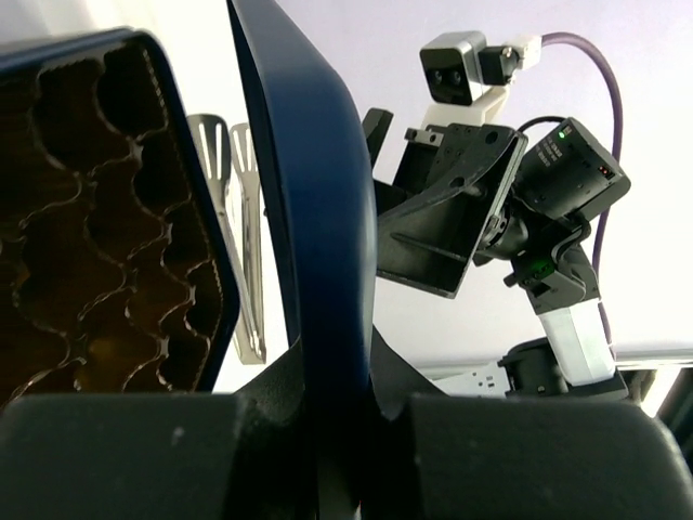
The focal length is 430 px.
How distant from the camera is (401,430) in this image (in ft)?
0.127

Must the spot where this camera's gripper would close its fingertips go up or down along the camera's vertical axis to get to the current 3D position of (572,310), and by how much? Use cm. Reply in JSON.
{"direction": "down", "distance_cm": 3.0}

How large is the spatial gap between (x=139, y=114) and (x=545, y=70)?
1.970ft

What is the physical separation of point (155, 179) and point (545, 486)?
0.261 meters

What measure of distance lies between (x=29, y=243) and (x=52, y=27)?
0.141 meters

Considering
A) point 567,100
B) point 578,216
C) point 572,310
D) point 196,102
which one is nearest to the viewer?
point 578,216

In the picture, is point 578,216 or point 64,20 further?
point 578,216

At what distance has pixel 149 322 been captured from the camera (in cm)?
21.4

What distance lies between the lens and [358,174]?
6.5cm

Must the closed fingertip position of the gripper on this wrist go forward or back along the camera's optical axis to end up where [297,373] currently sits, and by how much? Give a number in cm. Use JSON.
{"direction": "back", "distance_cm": 6.3}

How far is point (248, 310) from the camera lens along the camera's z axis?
0.458 m

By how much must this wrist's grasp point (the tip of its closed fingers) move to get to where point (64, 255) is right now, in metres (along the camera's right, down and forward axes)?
(-0.110, -0.021, 0.019)

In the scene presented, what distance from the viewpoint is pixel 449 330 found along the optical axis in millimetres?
892

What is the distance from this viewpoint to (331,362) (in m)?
0.071

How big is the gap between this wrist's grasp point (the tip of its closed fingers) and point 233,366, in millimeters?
327

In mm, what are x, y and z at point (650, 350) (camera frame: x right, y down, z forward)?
(624, 181, 866)

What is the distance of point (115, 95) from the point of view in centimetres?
21.9

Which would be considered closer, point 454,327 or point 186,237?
point 186,237

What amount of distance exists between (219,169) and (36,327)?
0.736ft

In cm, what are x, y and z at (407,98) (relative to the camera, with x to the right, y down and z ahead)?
(9.4, -25.7, 66.4)

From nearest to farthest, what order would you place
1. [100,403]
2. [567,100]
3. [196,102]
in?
[100,403] → [196,102] → [567,100]

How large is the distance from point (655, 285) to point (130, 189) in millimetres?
898

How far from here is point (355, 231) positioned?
0.212 ft

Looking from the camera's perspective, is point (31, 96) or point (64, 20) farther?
point (64, 20)

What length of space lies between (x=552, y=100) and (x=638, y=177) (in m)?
0.197

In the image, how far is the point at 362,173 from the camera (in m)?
0.066

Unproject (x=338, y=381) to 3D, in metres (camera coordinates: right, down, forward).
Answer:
(-0.002, 0.020, 0.073)
